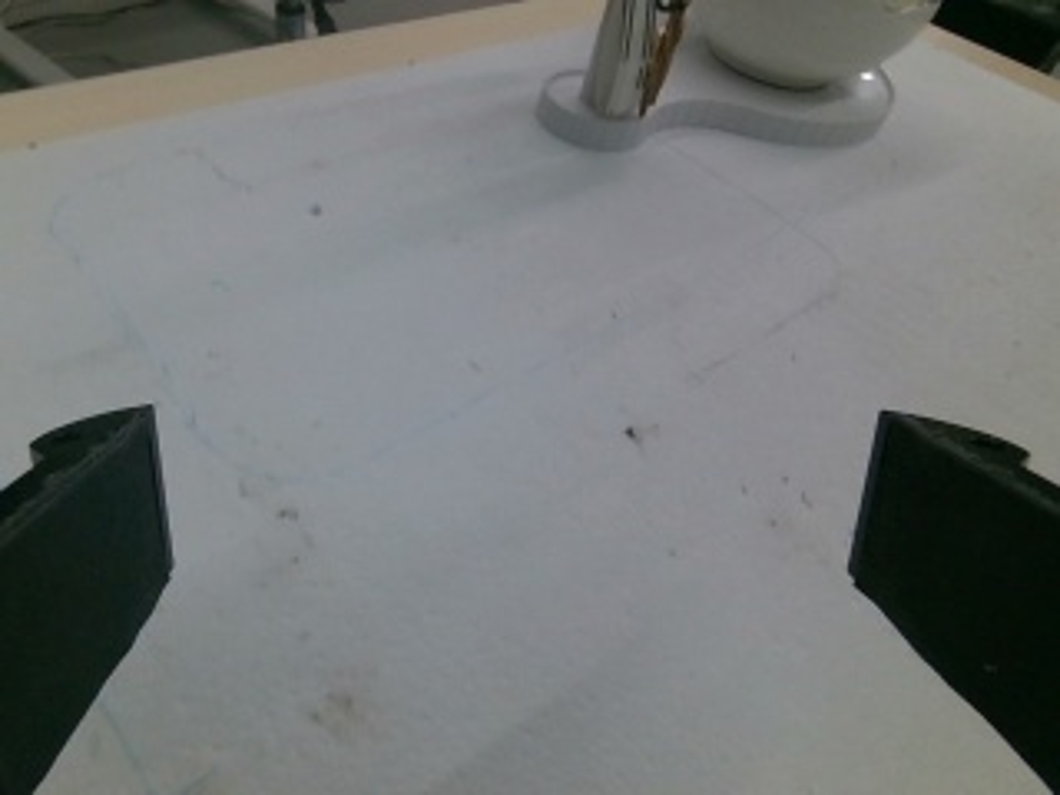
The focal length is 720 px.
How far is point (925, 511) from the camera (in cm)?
8.4
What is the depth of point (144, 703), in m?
0.164
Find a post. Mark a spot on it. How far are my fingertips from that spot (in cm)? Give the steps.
Where the fingertips would meet: at (503, 437), depth ≈ 11.2 cm
Post: at (627, 57), depth ≈ 33.2 cm
Ahead = object depth − fingertip depth = 33.2 − 11.2 = 22.0 cm
Right of the fingertips ≈ 7.9 cm
Down from the fingertips ≈ -16.3 cm
Distance = √(ahead² + right² + down²) = √(22.0² + 7.9² + (-16.3)²) = 28.5 cm
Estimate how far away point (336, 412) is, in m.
0.227
